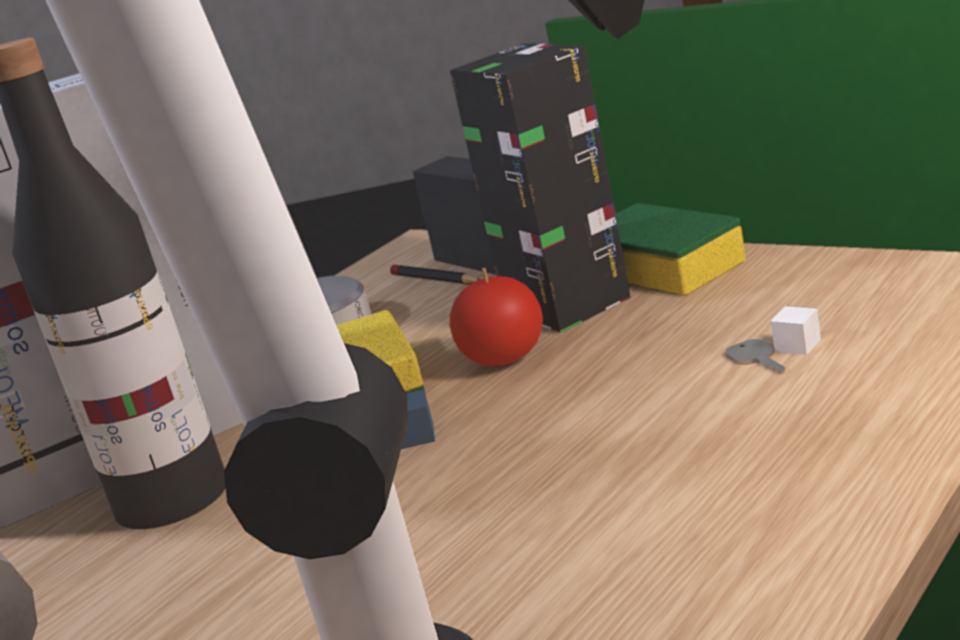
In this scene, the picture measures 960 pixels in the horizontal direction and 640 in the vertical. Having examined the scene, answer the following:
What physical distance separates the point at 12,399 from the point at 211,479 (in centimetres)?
14.3

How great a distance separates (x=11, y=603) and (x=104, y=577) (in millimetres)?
197

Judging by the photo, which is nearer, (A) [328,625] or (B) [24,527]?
(A) [328,625]

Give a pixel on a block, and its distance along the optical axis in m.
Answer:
(795,330), 0.799 m

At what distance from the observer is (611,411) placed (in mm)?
789

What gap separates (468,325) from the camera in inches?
33.80

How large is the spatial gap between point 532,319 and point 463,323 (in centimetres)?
4.8

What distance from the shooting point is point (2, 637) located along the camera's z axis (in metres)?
0.544

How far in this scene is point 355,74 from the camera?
394.7 cm

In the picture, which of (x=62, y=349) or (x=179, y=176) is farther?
(x=62, y=349)

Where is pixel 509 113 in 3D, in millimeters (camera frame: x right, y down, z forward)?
(20, -143, 857)

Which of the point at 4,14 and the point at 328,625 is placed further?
the point at 4,14

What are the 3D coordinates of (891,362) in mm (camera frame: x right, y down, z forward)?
(255, 26, 768)

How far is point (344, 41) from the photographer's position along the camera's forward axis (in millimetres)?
3907

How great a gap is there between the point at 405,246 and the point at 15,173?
0.462m

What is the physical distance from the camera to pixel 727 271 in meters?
0.955

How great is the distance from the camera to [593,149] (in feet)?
2.946

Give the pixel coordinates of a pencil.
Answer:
[432, 274]

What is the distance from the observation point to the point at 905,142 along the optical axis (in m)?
1.202
